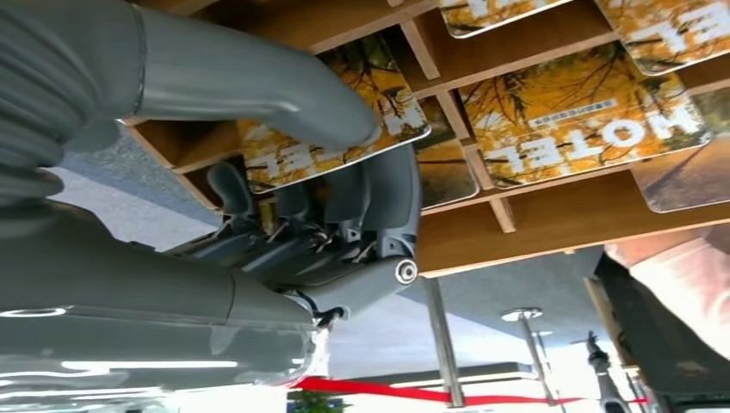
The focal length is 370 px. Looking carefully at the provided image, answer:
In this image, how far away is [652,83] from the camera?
97mm

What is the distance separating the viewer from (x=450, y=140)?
0.110 metres

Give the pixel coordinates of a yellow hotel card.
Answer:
[391, 120]
